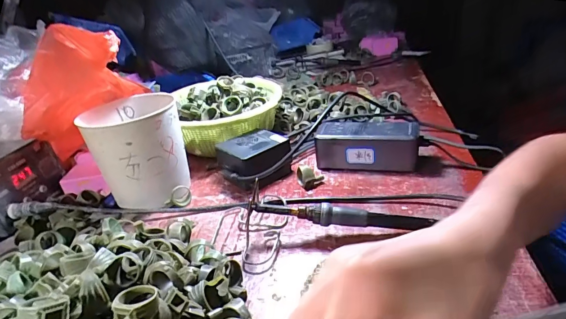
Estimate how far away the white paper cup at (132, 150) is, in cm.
45.9
